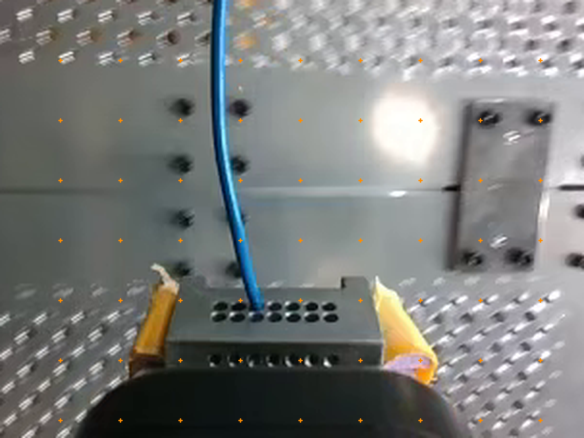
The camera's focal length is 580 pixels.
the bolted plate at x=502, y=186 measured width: 5.1 cm
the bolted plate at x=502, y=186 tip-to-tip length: 9.8 cm
